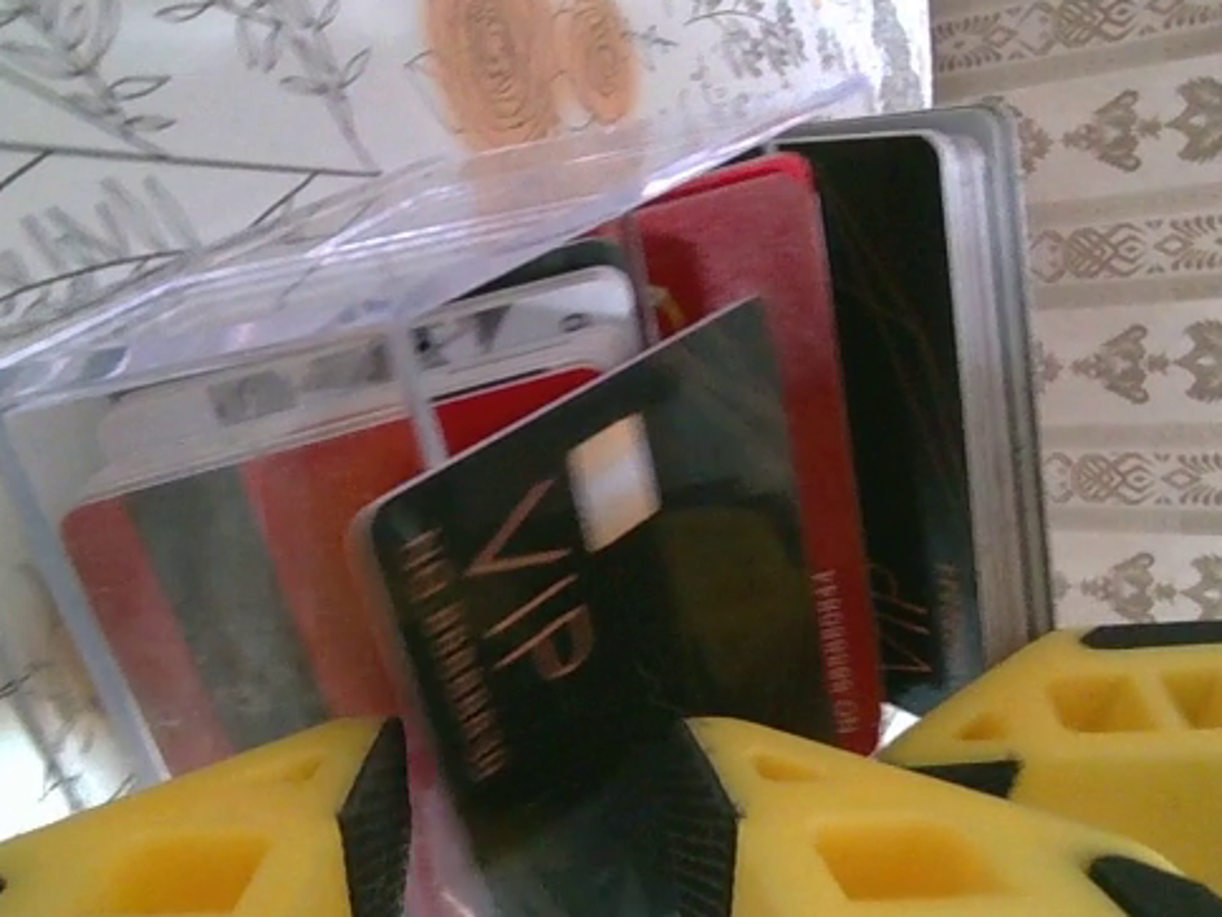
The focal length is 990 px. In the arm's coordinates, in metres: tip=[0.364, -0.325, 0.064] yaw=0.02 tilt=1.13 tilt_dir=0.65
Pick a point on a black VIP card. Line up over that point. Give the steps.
Black VIP card: at (594, 574)
Going straight down, the gripper lands at: (545, 760)
Offset right in the image ~ 0.000 m
Offset up in the image ~ 0.017 m
Image right, in the arm's axes = (cos(yaw), sin(yaw)) = (cos(0.02), sin(0.02)) = (1.000, 0.020)
Image up, in the arm's axes = (-sin(yaw), cos(yaw)) = (-0.020, 1.000)
Move = offset right * image right + offset up * image up = 0.000 * (1.000, 0.020) + 0.017 * (-0.020, 1.000) = (0.000, 0.017) m
Target = tip + move = (0.364, -0.325) + (0.000, 0.017) = (0.364, -0.308) m
Distance to move = sqrt(0.000**2 + 0.017**2) = 0.017 m
Lined up to begin with (within 0.02 m)? 0.017 < 0.02, so yes
